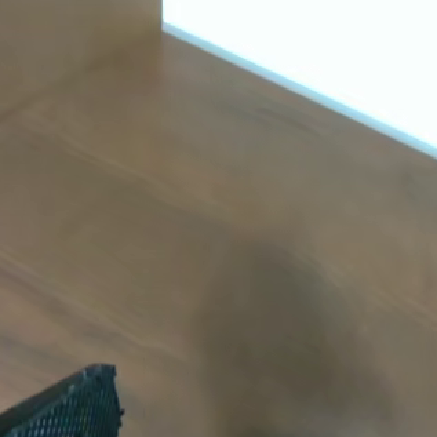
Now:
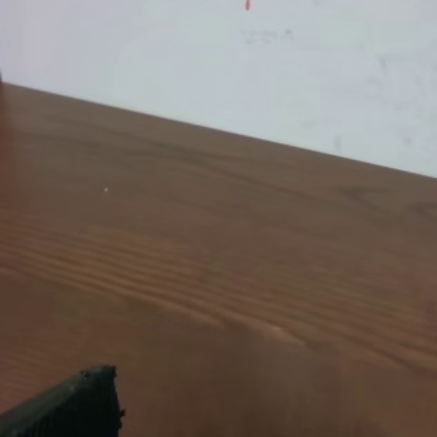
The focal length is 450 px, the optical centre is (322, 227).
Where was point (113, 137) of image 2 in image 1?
[242, 102]
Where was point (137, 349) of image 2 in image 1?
[259, 276]
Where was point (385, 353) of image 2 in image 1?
[392, 306]
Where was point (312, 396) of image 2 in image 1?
[346, 321]
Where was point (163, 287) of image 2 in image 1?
[273, 238]
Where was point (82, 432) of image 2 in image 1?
on the gripper
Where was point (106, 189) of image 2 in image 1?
[240, 154]
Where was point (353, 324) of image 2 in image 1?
[379, 284]
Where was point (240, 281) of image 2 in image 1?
[318, 243]
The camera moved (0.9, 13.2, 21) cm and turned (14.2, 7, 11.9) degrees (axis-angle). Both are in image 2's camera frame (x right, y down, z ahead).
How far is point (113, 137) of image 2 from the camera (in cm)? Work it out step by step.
In image 1: (242, 102)
Lens distortion: small
With the camera's turn undone = (242, 102) rotated by (-14.2, -7, -11.9) degrees = (175, 239)
Parallax in y = 239 − 137 = 102 px
Pixels from centre = 239 − 227 = 12 px
Depth = (focal length × move down − pixels from centre × move ahead) / parallax = (450 × 13.2 − 12 × 21) / 102 = (5940 − 252) / 102 = 5688 / 102 = 55.8 cm
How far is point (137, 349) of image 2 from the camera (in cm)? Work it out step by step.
In image 1: (259, 276)
Lens distortion: small
With the camera's turn undone = (259, 276) rotated by (-14.2, -7, -11.9) degrees = (221, 416)
Parallax in x = 221 − 137 = 84 px
Pixels from centre = 221 − 322 = -101 px
Depth = (focal length × move right − pixels from centre × move ahead) / parallax = (450 × 0.9 − (-101) × 21) / 84 = (405 − (-2121)) / 84 = 2526 / 84 = 30.1 cm
